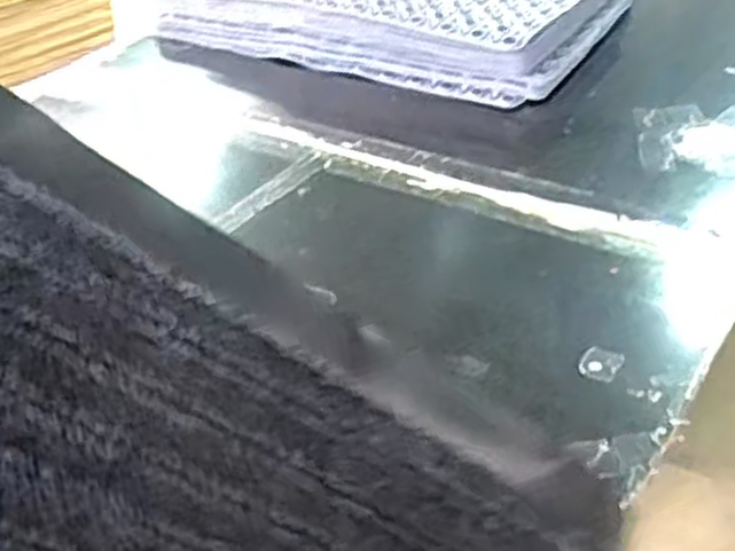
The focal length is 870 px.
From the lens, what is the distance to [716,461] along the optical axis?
2.241m

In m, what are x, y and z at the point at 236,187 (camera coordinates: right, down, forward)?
(-0.174, -0.117, 1.164)

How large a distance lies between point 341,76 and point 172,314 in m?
1.369

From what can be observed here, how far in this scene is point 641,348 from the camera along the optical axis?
89.8cm

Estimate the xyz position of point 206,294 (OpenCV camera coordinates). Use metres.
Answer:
(-0.043, 0.005, 0.230)

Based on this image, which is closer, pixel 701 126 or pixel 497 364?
pixel 497 364

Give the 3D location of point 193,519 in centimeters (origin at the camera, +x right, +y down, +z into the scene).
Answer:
(-4.6, 6.5, 22.9)

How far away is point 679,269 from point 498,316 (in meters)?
0.230

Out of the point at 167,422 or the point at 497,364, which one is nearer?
the point at 167,422

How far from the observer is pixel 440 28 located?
141.0cm

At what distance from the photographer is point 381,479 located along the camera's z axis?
0.250m

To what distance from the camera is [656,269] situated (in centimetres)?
100.7

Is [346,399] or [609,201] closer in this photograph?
[346,399]

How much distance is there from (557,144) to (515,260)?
366mm

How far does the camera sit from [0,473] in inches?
8.05

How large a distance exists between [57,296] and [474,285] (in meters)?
0.806

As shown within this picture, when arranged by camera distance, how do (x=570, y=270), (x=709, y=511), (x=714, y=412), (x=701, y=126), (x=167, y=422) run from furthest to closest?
1. (x=714, y=412)
2. (x=709, y=511)
3. (x=701, y=126)
4. (x=570, y=270)
5. (x=167, y=422)

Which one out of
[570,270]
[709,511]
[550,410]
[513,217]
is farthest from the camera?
[709,511]

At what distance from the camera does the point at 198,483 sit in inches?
9.00

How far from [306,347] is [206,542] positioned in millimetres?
59

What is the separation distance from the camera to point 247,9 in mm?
1596

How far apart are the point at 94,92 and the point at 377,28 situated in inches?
19.38

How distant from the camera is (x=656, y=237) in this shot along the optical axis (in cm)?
105.6
